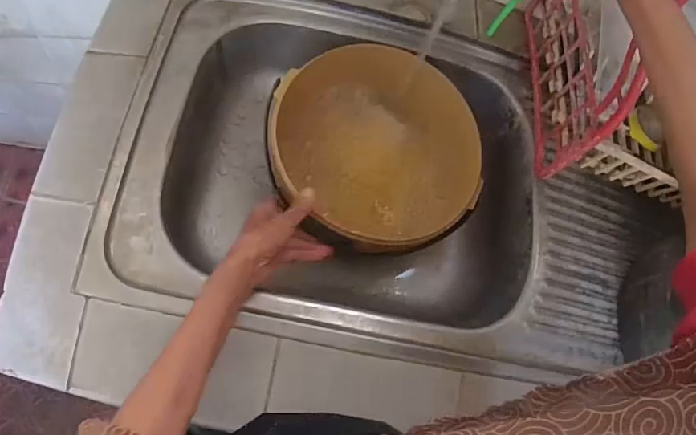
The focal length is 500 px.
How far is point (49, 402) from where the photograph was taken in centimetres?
110.9

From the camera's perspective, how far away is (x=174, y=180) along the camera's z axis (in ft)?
1.781

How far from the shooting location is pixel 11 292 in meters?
0.422

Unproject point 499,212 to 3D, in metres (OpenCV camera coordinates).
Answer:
(0.213, -0.011, 0.674)

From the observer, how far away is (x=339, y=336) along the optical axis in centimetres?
48.3

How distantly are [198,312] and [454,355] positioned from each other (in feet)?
0.897

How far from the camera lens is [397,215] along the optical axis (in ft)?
2.119

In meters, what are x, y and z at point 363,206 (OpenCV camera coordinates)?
(0.021, -0.014, 0.647)

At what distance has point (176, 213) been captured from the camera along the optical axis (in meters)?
0.549

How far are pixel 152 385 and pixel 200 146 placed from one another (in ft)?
1.165

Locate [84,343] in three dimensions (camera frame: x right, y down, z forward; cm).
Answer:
(-25.6, 12.1, 42.3)

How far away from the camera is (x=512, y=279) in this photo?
60.5 cm

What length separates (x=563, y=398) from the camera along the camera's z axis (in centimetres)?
25.6

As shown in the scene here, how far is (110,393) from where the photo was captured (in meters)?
0.415
